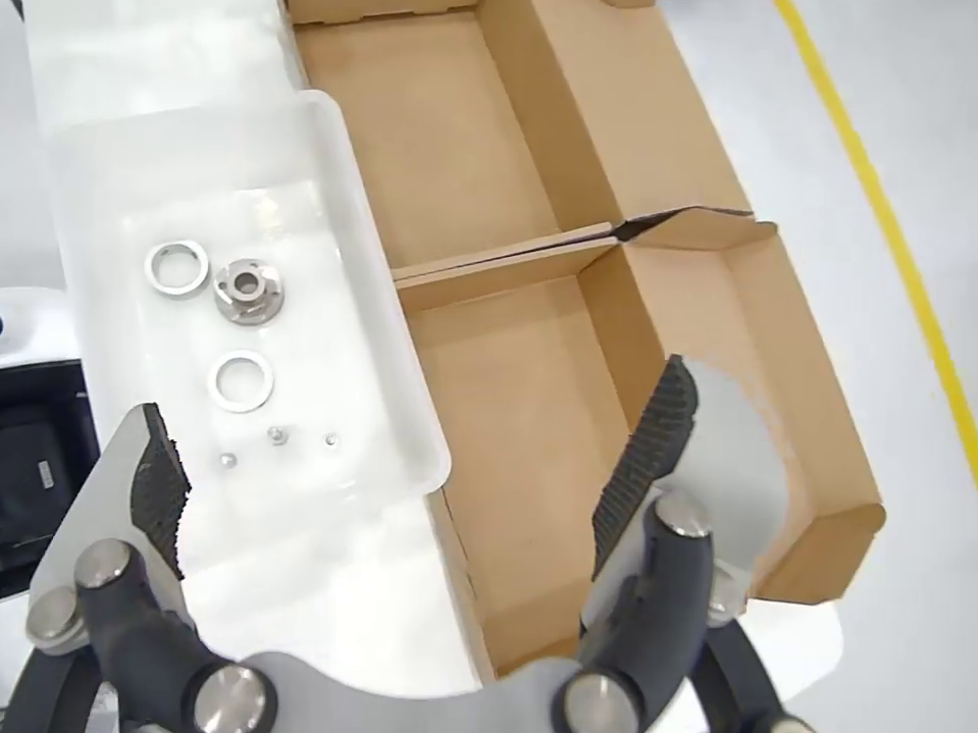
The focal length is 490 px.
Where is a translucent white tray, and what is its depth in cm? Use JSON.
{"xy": [265, 180], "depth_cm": 43.3}
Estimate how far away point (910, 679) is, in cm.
121.7
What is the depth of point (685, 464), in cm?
8.5
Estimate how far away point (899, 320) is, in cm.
143.8
